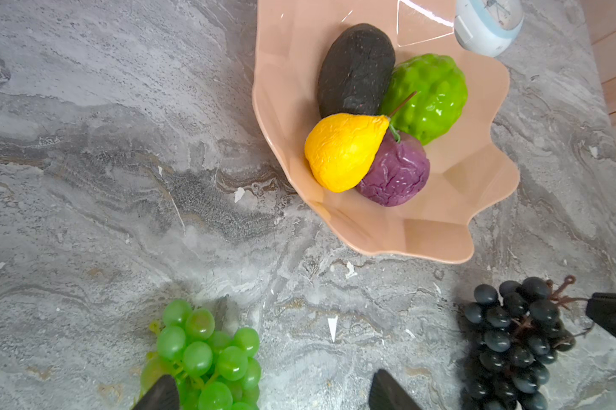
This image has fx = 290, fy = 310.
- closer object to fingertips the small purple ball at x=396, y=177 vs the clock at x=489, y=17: small purple ball
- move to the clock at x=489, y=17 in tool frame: right 25.2 cm, up 14.0 cm, forward 32.8 cm
